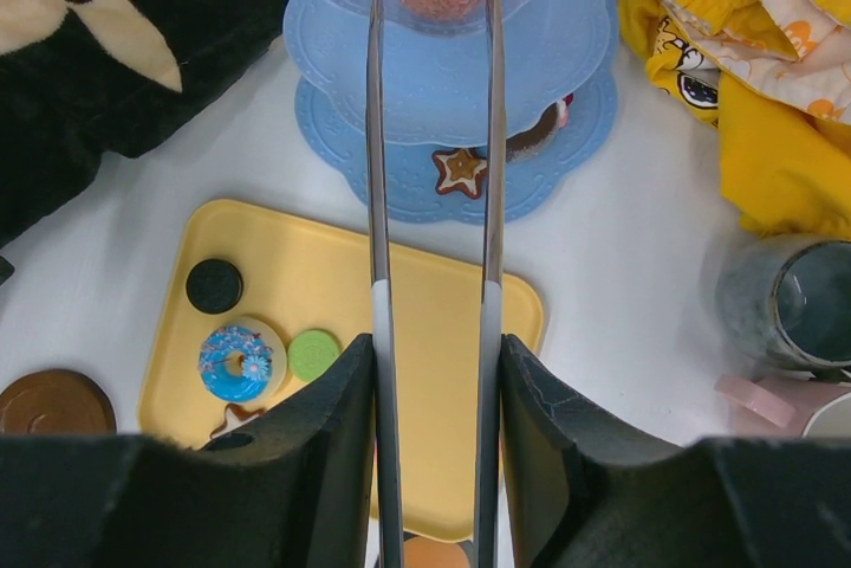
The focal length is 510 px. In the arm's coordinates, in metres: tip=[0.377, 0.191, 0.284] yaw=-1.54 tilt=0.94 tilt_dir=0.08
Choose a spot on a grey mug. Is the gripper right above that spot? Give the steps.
Grey mug: at (810, 290)
Where the gripper would land: (464, 323)
Error right in the image ~ 0.263 m
Error up in the image ~ 0.025 m
Image right, in the arm's axes = (cos(yaw), sin(yaw)) = (cos(-1.54), sin(-1.54)) = (0.031, -1.000)
Image up, in the arm's axes = (-sin(yaw), cos(yaw)) = (1.000, 0.031)
Move = error right * image right + error up * image up = 0.263 * (0.031, -1.000) + 0.025 * (1.000, 0.031) = (0.033, -0.262) m
Target = tip + move = (0.377, 0.191) + (0.033, -0.262) = (0.410, -0.071) m
Length of the move = sqrt(0.033**2 + (-0.262)**2) = 0.264 m
Lined up (within 0.02 m)? 0.264 >= 0.02, so no
